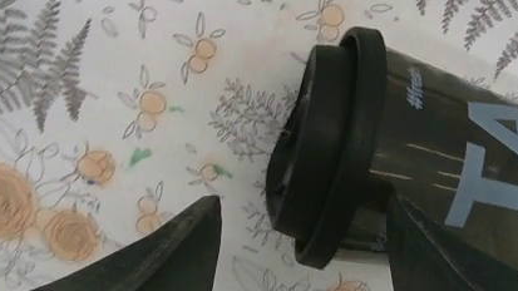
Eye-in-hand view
Along the approach axis, how far is the cup ahead of the jaws, in centimeters?

The cup: 1.8 centimetres.

What's the sideways correction so the jaws line up with the cup, in centimeters?

Should be 2.4 centimetres right.

